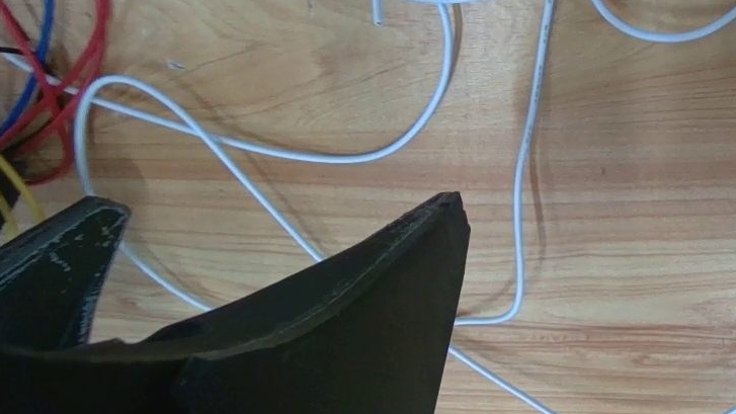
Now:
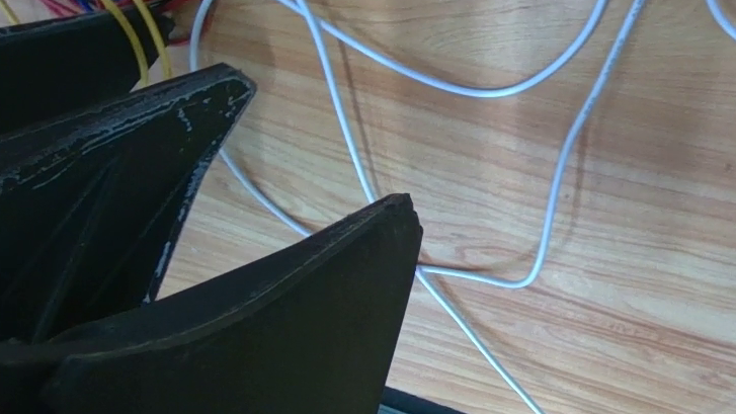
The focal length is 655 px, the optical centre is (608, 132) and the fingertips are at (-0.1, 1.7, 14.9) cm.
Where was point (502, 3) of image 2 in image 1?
[362, 72]
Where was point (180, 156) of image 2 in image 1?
[64, 297]
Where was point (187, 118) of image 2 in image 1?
[62, 260]
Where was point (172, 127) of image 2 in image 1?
[47, 272]
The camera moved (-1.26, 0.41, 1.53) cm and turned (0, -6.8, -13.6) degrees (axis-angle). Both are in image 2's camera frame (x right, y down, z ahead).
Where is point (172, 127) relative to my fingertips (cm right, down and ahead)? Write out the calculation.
Same point in image 1: (47, 272)
Lens distortion: too large to triangulate
Depth by eye ≈ 16.7 cm
Right of the camera = (x - centre x) * depth / focal length = (172 - 608) * 16.7 / 655 = -11.1 cm
Down from the camera = (y - centre y) * depth / focal length = (127 - 132) * 16.7 / 655 = -0.1 cm
Offset = (right, down, depth) - fingertips = (-11.1, -0.1, 16.7) - (-0.1, 1.7, 14.9) = (-11.0, -1.8, 1.8) cm
Between the fingers? no
